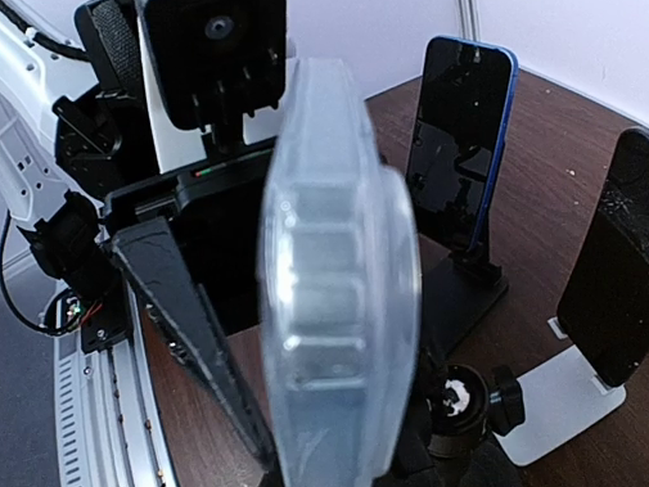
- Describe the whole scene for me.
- A cloudy, see-through plastic object fills the middle of the view, close to the camera and slightly blurry. Behind it, dark-screened devices rest on stands on a brown wood-look surface with pale walls around it. Black mechanical parts, cables and a light metal rail are on the left.
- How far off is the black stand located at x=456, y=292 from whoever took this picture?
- 38.9 centimeters.
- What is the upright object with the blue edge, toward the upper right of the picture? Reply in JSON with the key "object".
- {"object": "smartphone"}
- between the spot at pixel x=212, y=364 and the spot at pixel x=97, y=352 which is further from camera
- The spot at pixel x=97, y=352.
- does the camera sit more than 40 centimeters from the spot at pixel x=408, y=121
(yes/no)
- Yes.
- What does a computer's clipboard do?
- It temporarily holds text, images or files you have copied or cut so you can paste them somewhere else.
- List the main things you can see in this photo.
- There is a cloudy, see-through plastic object up close, phone-like devices on stands, black mechanical parts, a metal rail and a dark wood-look surface.
